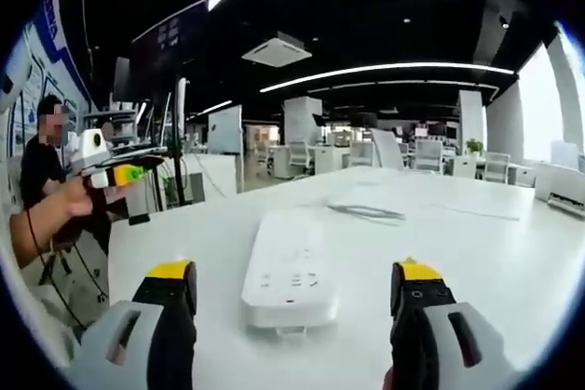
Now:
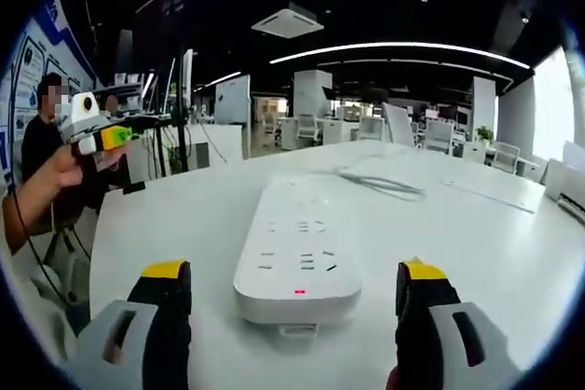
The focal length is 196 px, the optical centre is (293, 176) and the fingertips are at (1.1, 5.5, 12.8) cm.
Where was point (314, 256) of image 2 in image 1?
[302, 275]
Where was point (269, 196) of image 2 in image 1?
[266, 231]
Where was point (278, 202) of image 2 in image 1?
[274, 235]
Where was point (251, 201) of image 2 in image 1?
[249, 233]
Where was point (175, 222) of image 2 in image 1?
[183, 252]
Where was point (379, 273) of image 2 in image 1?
[360, 289]
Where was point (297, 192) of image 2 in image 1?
[290, 224]
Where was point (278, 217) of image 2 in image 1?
[274, 248]
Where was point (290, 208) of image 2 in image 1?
[283, 241]
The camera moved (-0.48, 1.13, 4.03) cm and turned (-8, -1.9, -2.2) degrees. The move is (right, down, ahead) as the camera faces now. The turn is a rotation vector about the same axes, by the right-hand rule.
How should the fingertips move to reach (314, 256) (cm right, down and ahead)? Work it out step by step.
Match in image 1: (302, 275)
Lens distortion: too large to triangulate
Depth ~ 11.3 cm
Right of the camera ~ 1.3 cm
Down from the camera ~ 4.9 cm
Offset = (right, down, depth) - fingertips = (1.3, 4.9, 11.3) - (1.1, 5.5, 12.8) = (0.2, -0.6, -1.5) cm
Between the fingers? yes
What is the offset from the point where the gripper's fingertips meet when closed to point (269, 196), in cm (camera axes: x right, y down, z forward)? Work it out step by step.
Match in image 1: (266, 231)
Lens distortion: small
Corrected for the turn = (266, 231) rotated by (8, 1.9, 2.2) degrees = (272, 201)
Disparity in y = 201 - 196 = 5 px, too small to triangulate
Depth ~ 20.5 cm
Right of the camera = (x - centre x) * depth / focal length = (269 - 293) * 20.5 / 196 = -2.5 cm
Down from the camera = (y - centre y) * depth / focal length = (196 - 176) * 20.5 / 196 = 2.1 cm
Offset = (right, down, depth) - fingertips = (-2.5, 2.1, 20.5) - (1.1, 5.5, 12.8) = (-3.6, -3.4, 7.7) cm
Between the fingers? no
